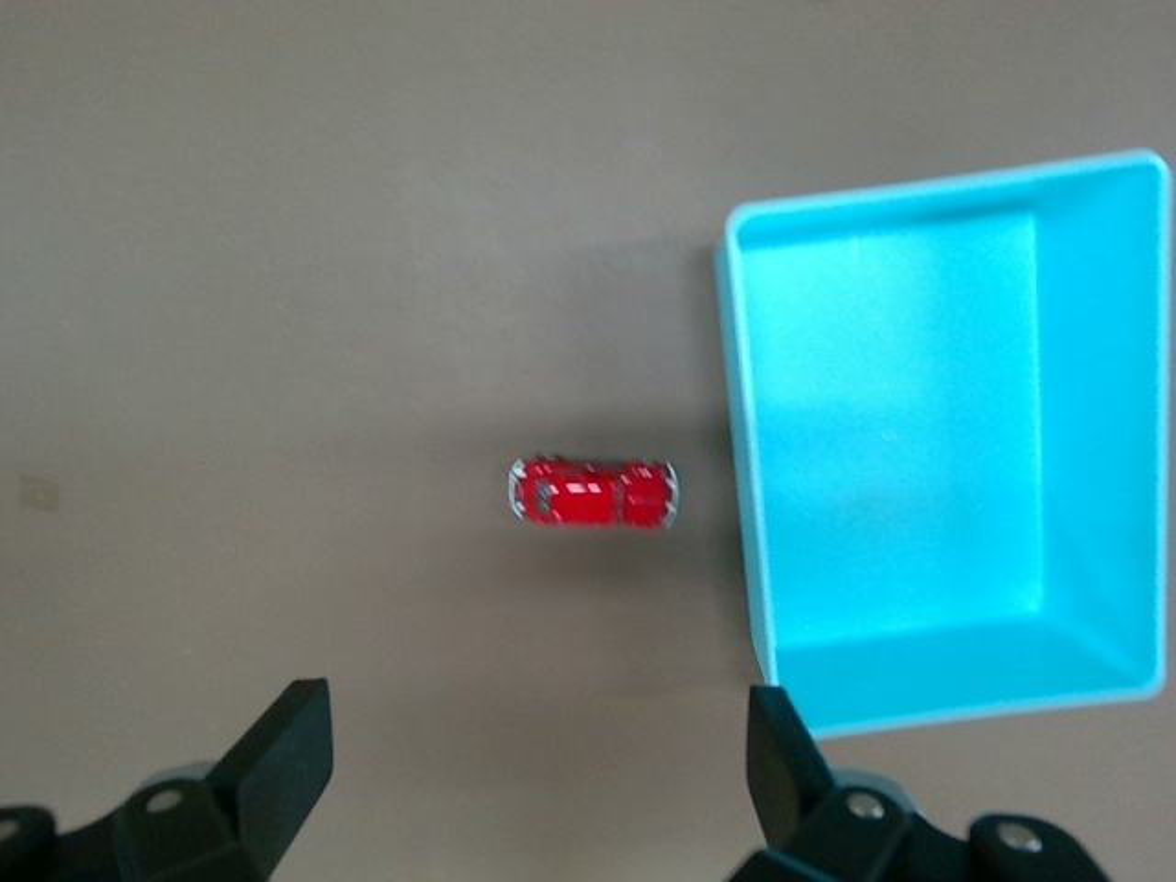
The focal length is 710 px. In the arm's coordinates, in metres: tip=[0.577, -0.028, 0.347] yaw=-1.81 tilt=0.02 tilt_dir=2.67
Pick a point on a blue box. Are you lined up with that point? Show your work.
Blue box: pixel (945, 348)
Going straight down, the gripper lands at: (575, 463)
Error right in the image ≈ 0.261 m
Error up in the image ≈ 0.078 m
Image right, in the arm's axes = (cos(yaw), sin(yaw)) = (cos(-1.81), sin(-1.81)) = (-0.237, -0.972)
Image up, in the arm's axes = (-sin(yaw), cos(yaw)) = (0.972, -0.237)
Move = error right × image right + error up × image up = 0.261 × (-0.237, -0.972) + 0.078 × (0.972, -0.237) = (0.014, -0.272) m
Goal = tip + move = (0.577, -0.028) + (0.014, -0.272) = (0.591, -0.300) m
Length of the move = √(0.014² + (-0.272)²) = 0.272 m
Lined up (within 0.02 m)? 0.272 ≥ 0.02, so no
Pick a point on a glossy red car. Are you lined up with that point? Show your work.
Glossy red car: pixel (554, 487)
Going straight down, the gripper lands at: (575, 463)
Error right in the image ≈ -0.014 m
Error up in the image ≈ -0.013 m
Image right, in the arm's axes = (cos(yaw), sin(yaw)) = (cos(-1.81), sin(-1.81)) = (-0.237, -0.972)
Image up, in the arm's axes = (-sin(yaw), cos(yaw)) = (0.972, -0.237)
Move = error right × image right + error up × image up = -0.014 × (-0.237, -0.972) + (-0.013) × (0.972, -0.237) = (-0.009, 0.017) m
Goal = tip + move = (0.577, -0.028) + (-0.009, 0.017) = (0.568, -0.011) m
Length of the move = √((-0.009)² + 0.017²) = 0.019 m
Lined up (within 0.02 m)? 0.019 < 0.02, so yes
